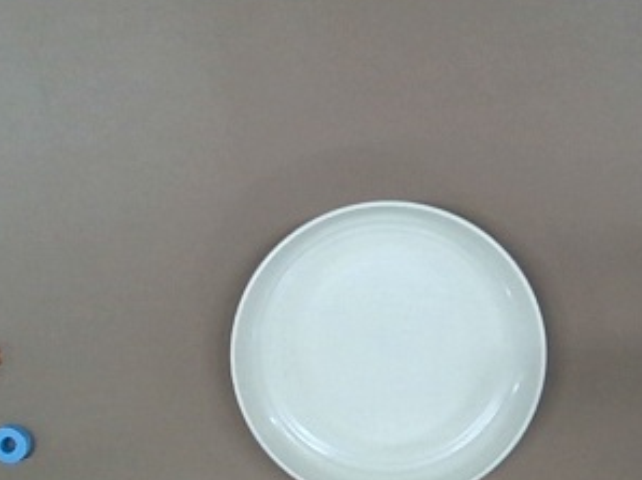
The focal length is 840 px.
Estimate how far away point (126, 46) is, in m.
0.519
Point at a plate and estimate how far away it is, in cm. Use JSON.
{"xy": [388, 328], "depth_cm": 54.0}
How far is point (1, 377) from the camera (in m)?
0.549
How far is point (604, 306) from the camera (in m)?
0.542
